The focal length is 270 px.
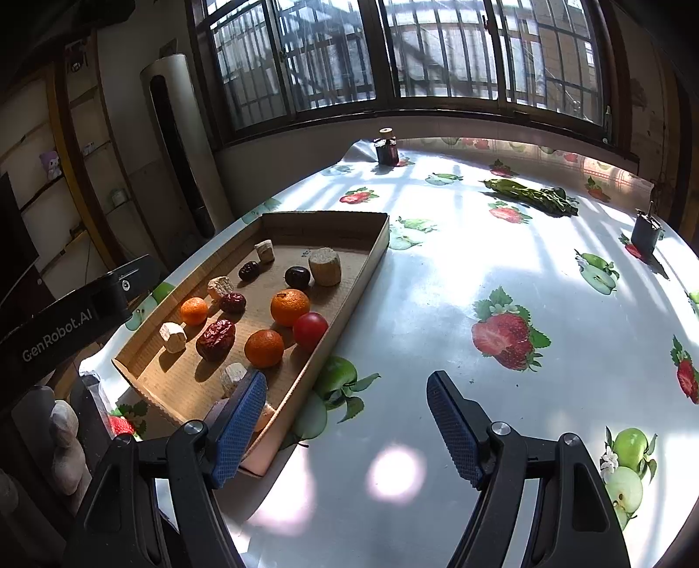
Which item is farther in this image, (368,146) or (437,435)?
(368,146)

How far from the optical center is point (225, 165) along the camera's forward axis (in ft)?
5.647

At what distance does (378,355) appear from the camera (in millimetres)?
207

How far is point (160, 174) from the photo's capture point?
1412 millimetres

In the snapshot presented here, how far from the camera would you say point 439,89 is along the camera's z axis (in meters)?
0.993

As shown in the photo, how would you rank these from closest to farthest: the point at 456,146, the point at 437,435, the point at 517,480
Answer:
the point at 517,480
the point at 437,435
the point at 456,146

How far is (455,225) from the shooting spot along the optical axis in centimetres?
33.9

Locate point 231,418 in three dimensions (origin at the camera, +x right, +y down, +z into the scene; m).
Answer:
(-0.039, 0.040, 0.080)

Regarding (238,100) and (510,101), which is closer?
(510,101)

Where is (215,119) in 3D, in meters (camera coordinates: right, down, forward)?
(-0.978, -1.372, 1.505)

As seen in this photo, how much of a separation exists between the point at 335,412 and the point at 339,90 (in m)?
1.663

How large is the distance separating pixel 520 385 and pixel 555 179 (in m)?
0.589

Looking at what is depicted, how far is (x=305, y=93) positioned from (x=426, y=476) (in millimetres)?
1843

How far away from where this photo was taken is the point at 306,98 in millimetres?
1313

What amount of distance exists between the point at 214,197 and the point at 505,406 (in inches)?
80.29

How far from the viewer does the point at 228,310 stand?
0.266 meters

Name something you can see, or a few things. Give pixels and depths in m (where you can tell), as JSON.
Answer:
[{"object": "dark plum", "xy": [297, 277], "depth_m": 0.271}, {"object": "shallow cardboard tray", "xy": [376, 245], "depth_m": 0.264}, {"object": "small dark holder", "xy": [645, 232]}, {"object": "fruit-print cloth", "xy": [503, 332], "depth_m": 0.199}, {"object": "dark jar", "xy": [387, 151], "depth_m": 0.599}, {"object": "red tomato", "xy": [310, 330], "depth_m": 0.204}]

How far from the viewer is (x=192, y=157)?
1.400 metres
